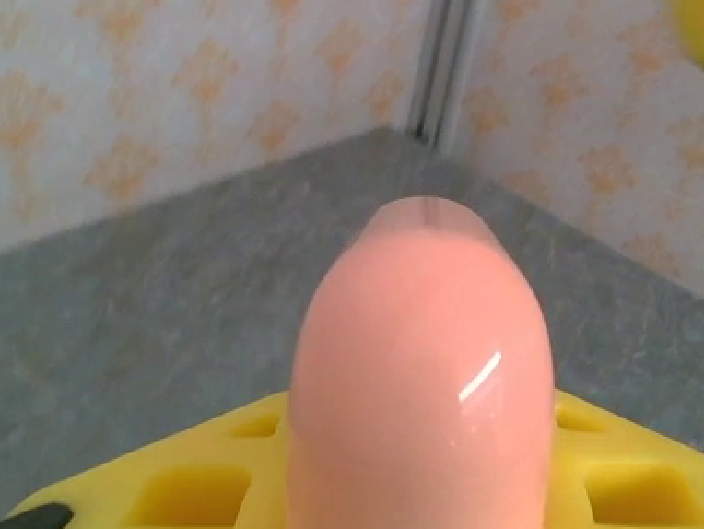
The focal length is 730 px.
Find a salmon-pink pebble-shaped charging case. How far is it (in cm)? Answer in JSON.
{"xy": [422, 356], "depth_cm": 5.0}
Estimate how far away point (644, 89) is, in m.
0.63
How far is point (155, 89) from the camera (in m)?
0.52
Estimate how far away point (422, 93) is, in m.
0.76
